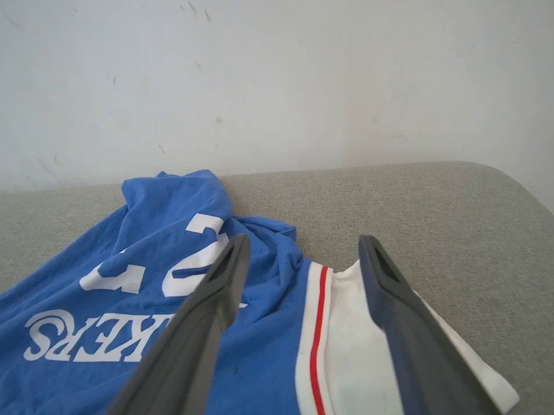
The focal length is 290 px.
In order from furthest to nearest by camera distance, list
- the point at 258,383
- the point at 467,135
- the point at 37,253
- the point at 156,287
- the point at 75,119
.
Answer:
the point at 75,119 → the point at 467,135 → the point at 37,253 → the point at 156,287 → the point at 258,383

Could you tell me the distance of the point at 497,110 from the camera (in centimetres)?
43.5

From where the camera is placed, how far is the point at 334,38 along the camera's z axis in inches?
15.84

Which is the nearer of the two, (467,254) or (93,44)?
(467,254)

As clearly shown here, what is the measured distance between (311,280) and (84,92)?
508 mm

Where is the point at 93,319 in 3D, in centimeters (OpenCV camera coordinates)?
(-15.0, 9.1, 24.5)

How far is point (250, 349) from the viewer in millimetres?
203

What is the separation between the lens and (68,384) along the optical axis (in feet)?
0.683

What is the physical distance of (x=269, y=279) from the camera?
249 mm

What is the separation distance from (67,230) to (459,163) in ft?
1.751

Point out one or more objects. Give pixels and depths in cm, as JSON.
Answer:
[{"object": "scuffed white wall", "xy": [307, 86], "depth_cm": 45.0}]

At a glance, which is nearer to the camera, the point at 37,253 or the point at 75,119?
the point at 37,253

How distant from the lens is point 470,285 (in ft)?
0.754

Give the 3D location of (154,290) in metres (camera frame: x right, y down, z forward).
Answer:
(-0.105, 0.071, 0.256)

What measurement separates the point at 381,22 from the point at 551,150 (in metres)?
0.394

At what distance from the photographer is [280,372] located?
189 mm

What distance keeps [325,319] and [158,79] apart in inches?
17.71

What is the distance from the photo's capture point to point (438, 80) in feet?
1.372
